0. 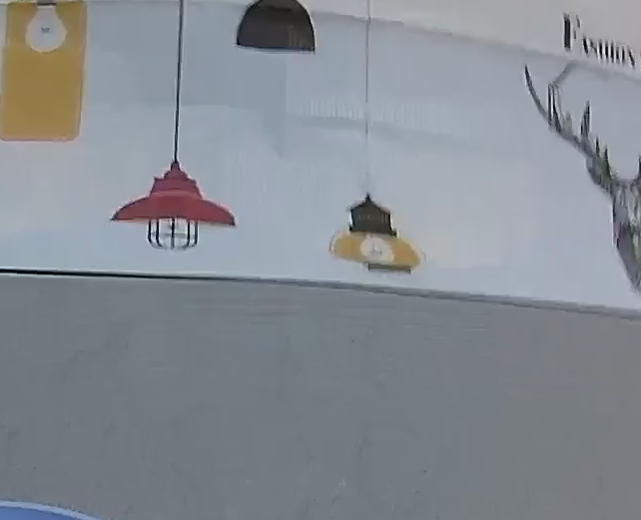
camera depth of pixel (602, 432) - 40 centimeters
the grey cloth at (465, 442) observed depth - 37 centimeters
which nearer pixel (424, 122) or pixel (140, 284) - Pixel (140, 284)
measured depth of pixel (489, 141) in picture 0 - 57 centimeters
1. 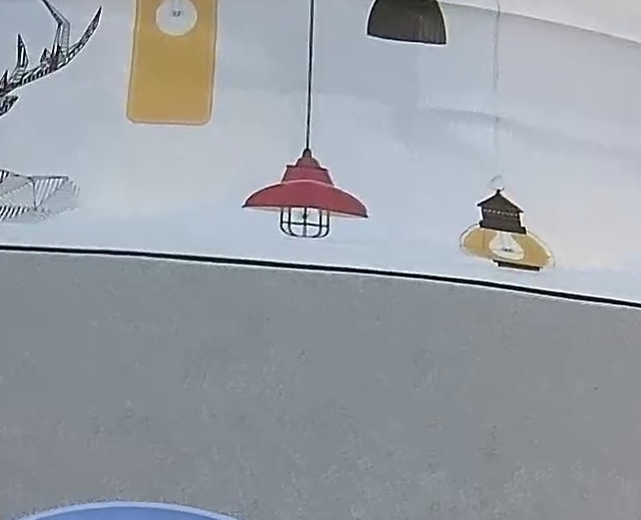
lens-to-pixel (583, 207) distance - 53 centimeters
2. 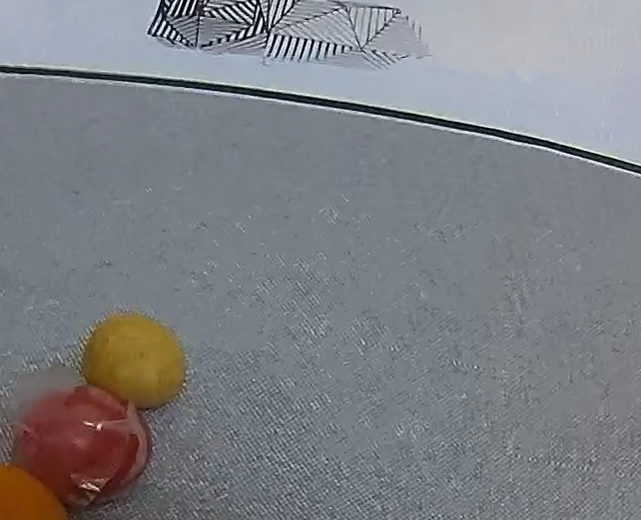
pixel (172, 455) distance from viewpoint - 19 centimeters
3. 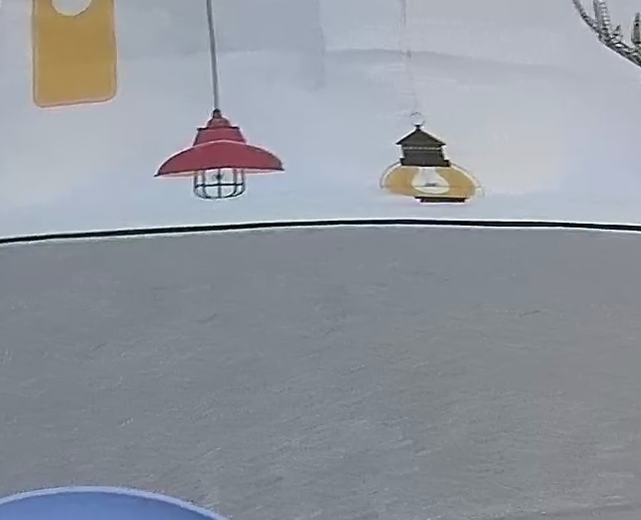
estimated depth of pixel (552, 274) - 42 centimeters
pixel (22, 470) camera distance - 30 centimeters
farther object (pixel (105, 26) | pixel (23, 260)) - Pixel (105, 26)
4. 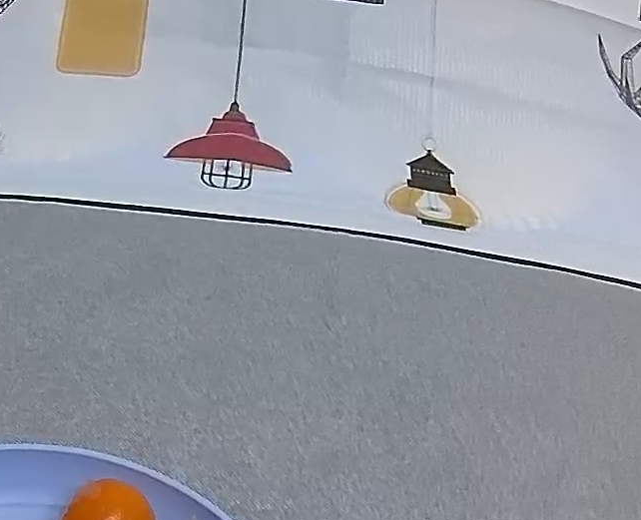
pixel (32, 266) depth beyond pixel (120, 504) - 15 centimeters
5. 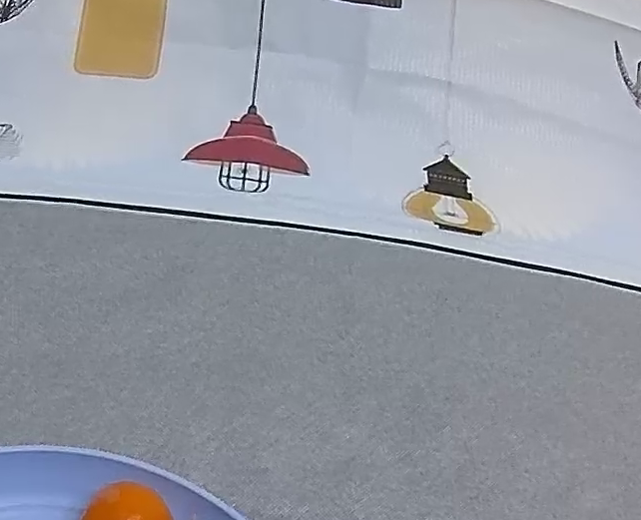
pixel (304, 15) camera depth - 52 centimeters
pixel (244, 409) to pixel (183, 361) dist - 4 centimeters
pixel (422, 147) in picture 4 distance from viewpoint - 52 centimeters
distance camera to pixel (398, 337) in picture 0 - 44 centimeters
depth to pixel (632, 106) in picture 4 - 55 centimeters
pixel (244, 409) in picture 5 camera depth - 33 centimeters
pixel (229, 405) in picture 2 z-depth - 20 centimeters
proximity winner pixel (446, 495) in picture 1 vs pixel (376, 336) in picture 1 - Pixel (446, 495) in picture 1
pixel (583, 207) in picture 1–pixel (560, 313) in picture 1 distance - 12 centimeters
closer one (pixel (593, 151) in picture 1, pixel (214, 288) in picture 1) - Pixel (214, 288) in picture 1
